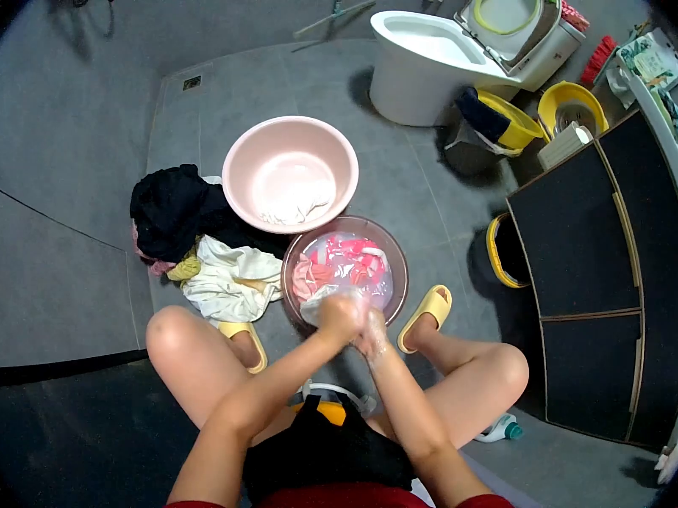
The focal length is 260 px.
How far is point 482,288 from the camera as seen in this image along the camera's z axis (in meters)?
0.838

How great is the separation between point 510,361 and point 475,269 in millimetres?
568

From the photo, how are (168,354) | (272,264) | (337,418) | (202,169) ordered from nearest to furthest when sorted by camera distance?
1. (168,354)
2. (337,418)
3. (272,264)
4. (202,169)

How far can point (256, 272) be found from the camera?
2.279 ft

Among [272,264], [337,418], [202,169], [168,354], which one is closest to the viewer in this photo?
[168,354]

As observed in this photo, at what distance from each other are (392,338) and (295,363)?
0.489 meters

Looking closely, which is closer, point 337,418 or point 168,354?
point 168,354

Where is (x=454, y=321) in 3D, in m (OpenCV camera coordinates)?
(0.427, 0.249, 0.874)

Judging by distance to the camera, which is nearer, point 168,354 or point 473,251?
point 168,354

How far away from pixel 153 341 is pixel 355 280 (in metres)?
0.561

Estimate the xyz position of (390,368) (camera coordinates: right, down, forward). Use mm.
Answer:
(85, 185, 390)

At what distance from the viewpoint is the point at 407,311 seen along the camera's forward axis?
810mm

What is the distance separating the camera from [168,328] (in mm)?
298

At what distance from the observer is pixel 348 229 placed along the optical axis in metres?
0.776

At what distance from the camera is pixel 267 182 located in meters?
0.758

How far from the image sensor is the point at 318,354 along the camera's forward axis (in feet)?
1.218

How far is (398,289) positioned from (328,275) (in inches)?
7.96

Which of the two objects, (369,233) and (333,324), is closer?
(333,324)

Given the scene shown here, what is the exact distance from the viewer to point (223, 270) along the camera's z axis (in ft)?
2.264

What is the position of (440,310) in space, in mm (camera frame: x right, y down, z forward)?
(323, 178, 773)

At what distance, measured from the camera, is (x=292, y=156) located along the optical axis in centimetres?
78.4

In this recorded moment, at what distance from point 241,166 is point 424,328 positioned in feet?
2.373

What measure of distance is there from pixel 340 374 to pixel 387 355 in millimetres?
436
